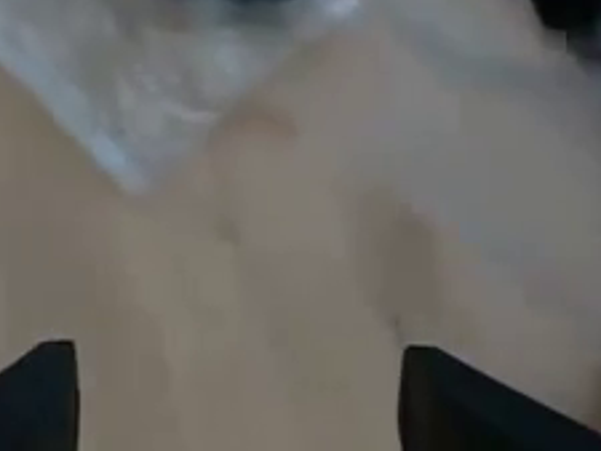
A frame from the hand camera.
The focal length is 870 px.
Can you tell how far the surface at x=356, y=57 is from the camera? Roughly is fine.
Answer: It's about 39 cm away.
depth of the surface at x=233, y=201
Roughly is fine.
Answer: I'd say 32 cm.
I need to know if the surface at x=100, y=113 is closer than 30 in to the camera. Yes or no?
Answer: yes
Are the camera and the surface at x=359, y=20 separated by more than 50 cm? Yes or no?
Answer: no
